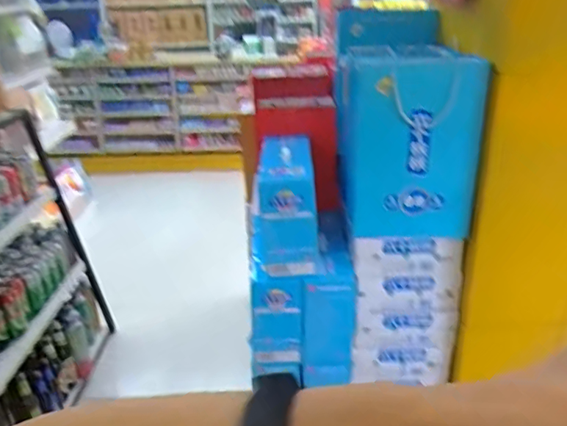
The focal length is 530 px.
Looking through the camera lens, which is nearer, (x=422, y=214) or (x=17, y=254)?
(x=422, y=214)

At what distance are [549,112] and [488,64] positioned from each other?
0.175 metres

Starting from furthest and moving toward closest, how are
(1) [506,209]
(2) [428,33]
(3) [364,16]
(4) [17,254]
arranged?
1. (4) [17,254]
2. (2) [428,33]
3. (3) [364,16]
4. (1) [506,209]

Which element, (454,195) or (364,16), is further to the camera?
(364,16)

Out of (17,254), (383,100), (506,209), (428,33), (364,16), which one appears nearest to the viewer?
(383,100)

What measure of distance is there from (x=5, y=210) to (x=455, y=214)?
1.282m

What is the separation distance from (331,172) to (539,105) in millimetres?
549

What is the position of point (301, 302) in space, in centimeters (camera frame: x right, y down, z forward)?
(4.2, 20.7, 123.1)

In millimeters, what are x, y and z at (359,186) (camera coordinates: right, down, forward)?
(176, -62, 1224)

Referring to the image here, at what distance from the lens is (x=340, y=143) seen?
1353mm

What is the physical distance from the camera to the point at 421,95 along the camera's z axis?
1.065 m

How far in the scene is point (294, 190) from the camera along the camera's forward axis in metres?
1.190

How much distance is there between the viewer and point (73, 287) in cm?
199.3

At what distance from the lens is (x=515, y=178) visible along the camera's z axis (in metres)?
1.166

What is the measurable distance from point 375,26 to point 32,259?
4.419ft

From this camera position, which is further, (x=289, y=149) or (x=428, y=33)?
(x=428, y=33)

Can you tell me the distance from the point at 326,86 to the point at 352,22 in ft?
1.611

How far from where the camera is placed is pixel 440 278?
126.1cm

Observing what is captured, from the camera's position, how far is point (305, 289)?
3.945 feet

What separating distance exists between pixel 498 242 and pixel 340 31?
661mm

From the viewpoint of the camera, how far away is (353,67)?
1.177 meters

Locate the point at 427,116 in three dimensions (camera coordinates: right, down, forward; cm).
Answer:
(29.4, -19.8, 108.5)

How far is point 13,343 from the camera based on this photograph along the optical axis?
64.23 inches
